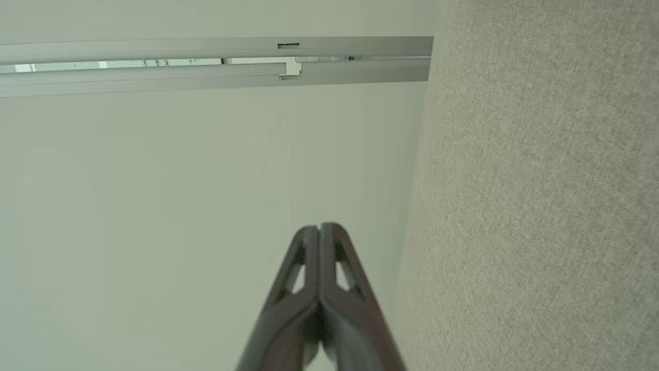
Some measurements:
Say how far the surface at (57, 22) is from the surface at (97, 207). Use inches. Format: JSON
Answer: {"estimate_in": 12.2}
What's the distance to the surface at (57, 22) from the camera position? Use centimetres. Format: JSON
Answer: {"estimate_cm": 60.6}
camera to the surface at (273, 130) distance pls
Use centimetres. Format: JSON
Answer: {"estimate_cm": 70.7}
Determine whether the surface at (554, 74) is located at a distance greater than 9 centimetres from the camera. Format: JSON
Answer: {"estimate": true}
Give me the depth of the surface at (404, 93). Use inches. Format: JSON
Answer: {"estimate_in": 27.7}
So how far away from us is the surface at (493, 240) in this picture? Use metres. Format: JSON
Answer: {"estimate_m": 0.253}
